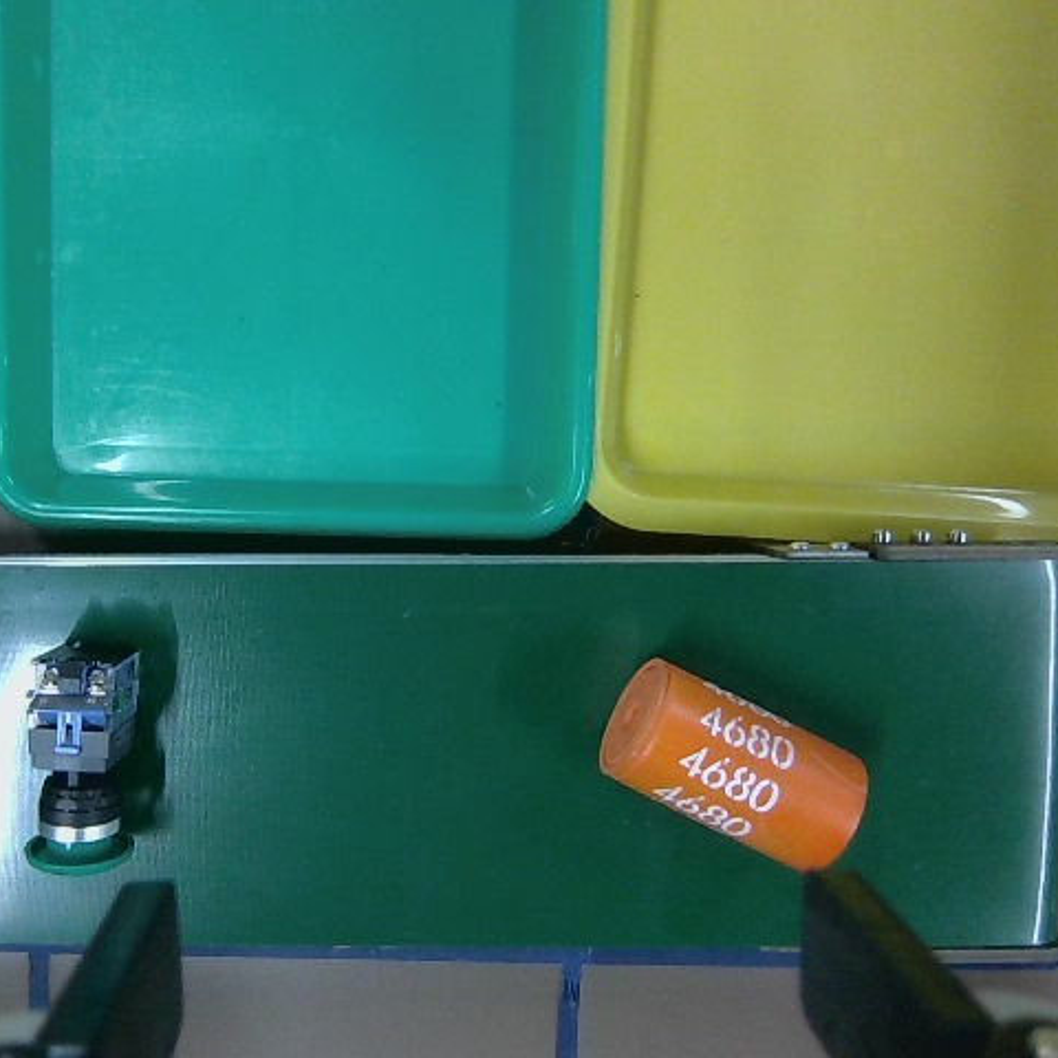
width (the orange cylinder seen at [691, 743]): 1.8 inches.
the orange cylinder seen at [691, 743] tip-to-tip length: 3.5 inches.
sensor-to-orange cylinder seen at [691, 743] distance: 13.7 inches.
